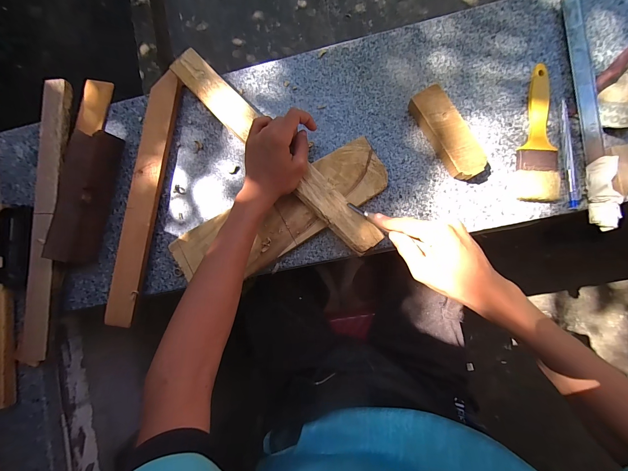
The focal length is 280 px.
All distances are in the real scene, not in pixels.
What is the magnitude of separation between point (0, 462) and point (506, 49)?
0.903 m

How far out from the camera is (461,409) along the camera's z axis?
0.379 m

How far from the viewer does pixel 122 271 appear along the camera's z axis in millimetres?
381

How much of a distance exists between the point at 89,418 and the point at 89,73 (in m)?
1.949

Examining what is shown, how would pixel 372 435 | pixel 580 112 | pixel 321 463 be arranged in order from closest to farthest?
pixel 321 463
pixel 372 435
pixel 580 112

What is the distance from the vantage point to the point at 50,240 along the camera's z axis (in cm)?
38.4

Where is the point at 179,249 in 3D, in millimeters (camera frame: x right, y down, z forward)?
(-185, 20, 387)

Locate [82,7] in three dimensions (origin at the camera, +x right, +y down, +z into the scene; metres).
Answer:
(-1.267, -1.245, 1.536)

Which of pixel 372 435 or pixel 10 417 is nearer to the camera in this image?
pixel 372 435

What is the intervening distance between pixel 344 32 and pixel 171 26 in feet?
2.726

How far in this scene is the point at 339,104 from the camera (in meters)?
0.396

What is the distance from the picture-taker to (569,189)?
1.144 feet

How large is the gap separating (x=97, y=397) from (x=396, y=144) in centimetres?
63.1

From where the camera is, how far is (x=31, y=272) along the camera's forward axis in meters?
0.390

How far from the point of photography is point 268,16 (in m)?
1.334

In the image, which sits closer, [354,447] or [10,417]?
[354,447]

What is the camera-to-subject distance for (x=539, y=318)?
24.7cm

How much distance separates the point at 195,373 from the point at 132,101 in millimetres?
415

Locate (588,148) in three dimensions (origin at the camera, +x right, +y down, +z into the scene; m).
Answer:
(0.339, -0.108, 0.347)

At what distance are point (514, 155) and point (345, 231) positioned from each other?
0.243m

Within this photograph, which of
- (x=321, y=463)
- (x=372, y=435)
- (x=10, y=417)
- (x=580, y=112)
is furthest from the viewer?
(x=10, y=417)

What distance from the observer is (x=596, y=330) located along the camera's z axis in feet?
2.887
